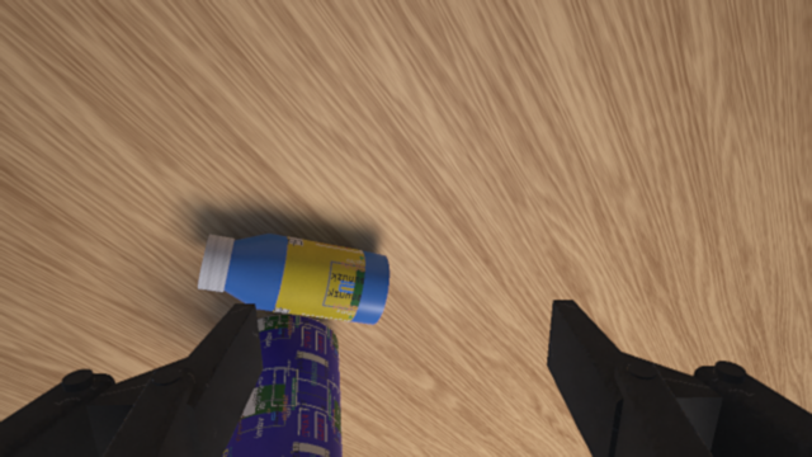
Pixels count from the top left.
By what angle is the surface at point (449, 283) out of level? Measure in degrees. 0°
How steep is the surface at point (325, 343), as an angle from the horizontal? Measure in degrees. 90°
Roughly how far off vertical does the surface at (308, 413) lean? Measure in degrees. 0°
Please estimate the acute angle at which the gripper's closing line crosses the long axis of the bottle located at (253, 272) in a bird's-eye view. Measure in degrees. 21°
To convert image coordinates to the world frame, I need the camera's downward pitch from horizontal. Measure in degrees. 50°
